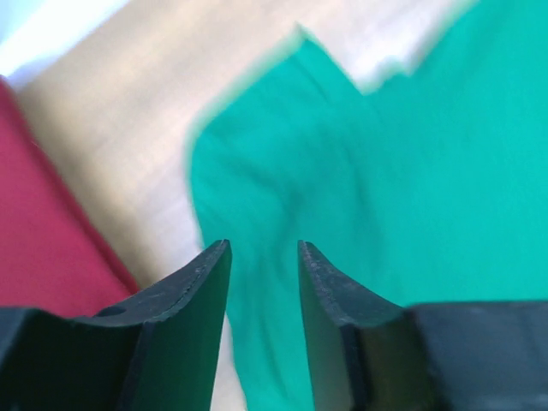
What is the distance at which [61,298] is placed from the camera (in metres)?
0.21

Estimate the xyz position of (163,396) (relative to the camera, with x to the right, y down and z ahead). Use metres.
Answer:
(-0.024, 0.040, 0.070)

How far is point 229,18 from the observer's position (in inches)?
9.57

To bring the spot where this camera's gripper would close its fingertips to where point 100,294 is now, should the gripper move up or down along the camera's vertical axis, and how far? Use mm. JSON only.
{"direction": "down", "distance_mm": 37}

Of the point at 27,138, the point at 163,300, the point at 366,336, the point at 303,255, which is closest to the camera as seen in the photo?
the point at 366,336

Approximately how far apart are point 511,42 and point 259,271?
0.23m

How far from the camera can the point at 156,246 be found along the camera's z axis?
0.25 m

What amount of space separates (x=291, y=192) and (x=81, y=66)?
186mm

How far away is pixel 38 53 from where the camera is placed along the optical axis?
254 millimetres

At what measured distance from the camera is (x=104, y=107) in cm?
25.0

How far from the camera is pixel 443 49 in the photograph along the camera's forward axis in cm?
23.1

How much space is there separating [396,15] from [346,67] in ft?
0.17

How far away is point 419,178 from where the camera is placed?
0.761 ft

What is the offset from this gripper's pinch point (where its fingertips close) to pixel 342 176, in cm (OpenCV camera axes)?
(5.3, -4.0, 8.7)

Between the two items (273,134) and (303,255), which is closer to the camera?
(303,255)

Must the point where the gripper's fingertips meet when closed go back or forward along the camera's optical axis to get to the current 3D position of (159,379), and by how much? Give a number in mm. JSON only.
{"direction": "back", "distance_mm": 86}

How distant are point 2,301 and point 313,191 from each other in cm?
21.1

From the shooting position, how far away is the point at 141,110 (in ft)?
0.81

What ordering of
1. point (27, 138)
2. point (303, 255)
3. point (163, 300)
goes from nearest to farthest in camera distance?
point (163, 300)
point (303, 255)
point (27, 138)

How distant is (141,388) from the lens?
60 mm

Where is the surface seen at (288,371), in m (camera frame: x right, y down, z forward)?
(0.009, 0.116, 0.240)

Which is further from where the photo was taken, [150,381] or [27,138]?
[27,138]

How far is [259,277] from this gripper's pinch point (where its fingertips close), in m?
0.10

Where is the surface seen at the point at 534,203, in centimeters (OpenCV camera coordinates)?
(17.6, -0.5, 22.6)

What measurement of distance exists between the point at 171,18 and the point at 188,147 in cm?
9.7

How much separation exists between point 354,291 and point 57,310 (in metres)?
0.20

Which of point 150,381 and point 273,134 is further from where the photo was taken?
point 273,134
